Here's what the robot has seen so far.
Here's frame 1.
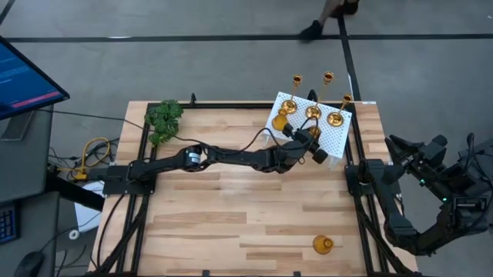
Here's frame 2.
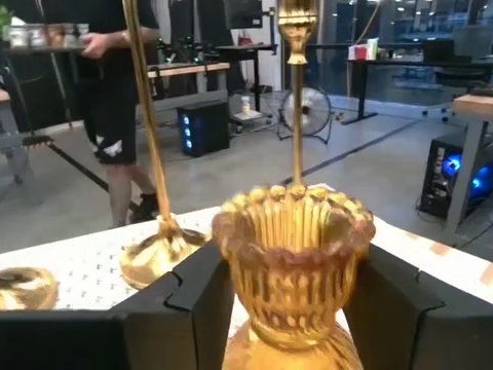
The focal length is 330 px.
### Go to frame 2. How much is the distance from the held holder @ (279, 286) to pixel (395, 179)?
Roughly 290 centimeters in a straight line.

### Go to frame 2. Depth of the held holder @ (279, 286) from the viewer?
Close to 7 centimeters.

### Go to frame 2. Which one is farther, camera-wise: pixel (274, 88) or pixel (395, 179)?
Pixel (274, 88) is the farther one.

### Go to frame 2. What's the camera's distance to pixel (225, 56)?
Around 378 centimeters.

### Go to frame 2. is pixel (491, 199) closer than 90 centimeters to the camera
No

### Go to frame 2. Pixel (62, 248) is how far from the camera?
23 centimeters from the camera.

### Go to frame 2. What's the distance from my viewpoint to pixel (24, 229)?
It's roughly 227 centimeters from the lens.

